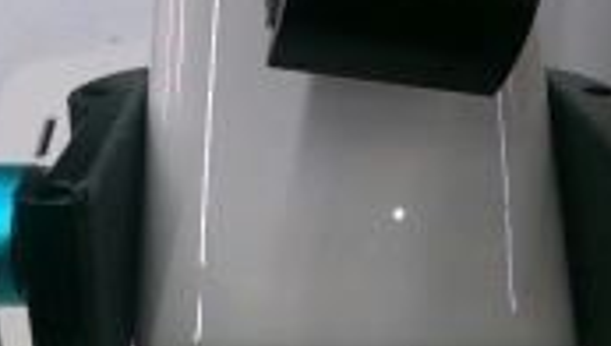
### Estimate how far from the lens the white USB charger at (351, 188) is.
7.8cm

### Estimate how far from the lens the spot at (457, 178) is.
8.0cm

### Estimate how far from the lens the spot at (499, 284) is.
7.9cm

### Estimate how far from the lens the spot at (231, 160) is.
7.9cm

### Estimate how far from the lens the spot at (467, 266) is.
7.9cm

